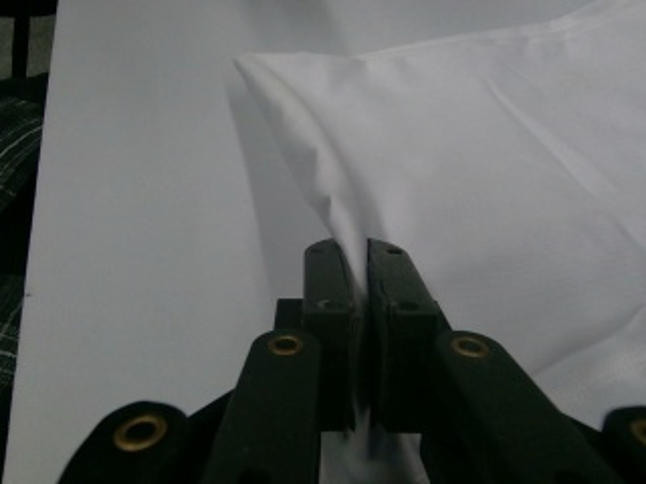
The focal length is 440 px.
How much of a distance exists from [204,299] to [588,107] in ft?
0.540

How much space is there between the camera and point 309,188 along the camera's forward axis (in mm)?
167

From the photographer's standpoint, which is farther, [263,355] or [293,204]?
[293,204]

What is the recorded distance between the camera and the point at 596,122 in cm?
17.2

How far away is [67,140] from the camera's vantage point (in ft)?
0.621

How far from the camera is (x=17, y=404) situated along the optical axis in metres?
0.134

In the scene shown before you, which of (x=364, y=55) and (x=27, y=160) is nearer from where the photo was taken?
(x=364, y=55)

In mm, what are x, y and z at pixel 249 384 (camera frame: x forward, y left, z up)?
(63, 11, -21)

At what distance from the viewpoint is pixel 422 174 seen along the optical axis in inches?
6.51

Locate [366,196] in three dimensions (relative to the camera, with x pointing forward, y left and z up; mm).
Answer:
(165, -16, 17)

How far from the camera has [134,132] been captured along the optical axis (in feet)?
0.625

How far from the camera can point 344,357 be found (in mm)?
78

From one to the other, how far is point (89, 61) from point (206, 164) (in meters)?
0.098

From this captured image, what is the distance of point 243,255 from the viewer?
0.517 feet

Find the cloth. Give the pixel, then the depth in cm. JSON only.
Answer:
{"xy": [527, 182], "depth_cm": 15.3}

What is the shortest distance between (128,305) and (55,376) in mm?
31

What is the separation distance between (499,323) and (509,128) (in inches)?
3.77

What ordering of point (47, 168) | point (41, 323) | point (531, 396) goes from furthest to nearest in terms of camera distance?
point (47, 168), point (41, 323), point (531, 396)
